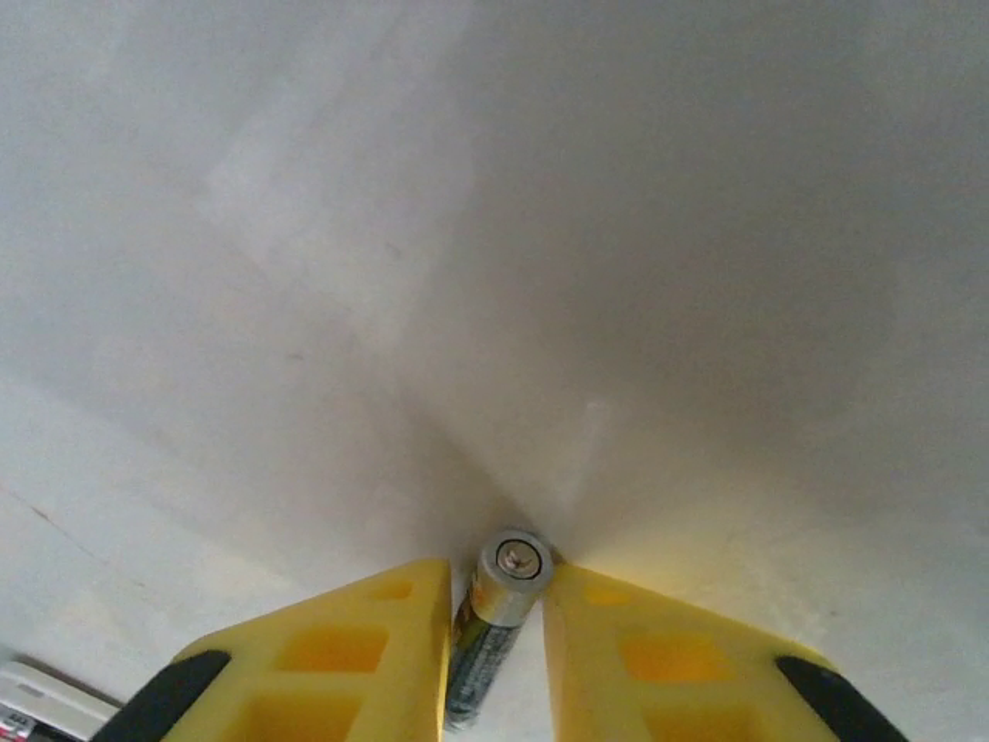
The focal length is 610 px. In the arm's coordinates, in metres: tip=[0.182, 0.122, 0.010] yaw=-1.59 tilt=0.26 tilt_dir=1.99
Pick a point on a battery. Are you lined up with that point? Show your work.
Battery: pixel (492, 619)
Where the gripper would land: (500, 588)
Gap right in the picture ≈ 0.000 m
Gap up in the picture ≈ 0.003 m
Picture right, in the arm's axes = (cos(yaw), sin(yaw)) = (cos(-1.59), sin(-1.59)) = (-0.019, -1.000)
Picture up, in the arm's axes = (-sin(yaw), cos(yaw)) = (1.000, -0.019)
Move = gap right × picture right + gap up × picture up = 0.000 × (-0.019, -1.000) + 0.003 × (1.000, -0.019) = (0.003, 0.000) m
New position = tip + move = (0.182, 0.122) + (0.003, 0.000) = (0.185, 0.122) m
Length of the move = √(0.003² + 0.000²) = 0.003 m
Lined up (within 0.02 m)? 0.003 < 0.02, so yes
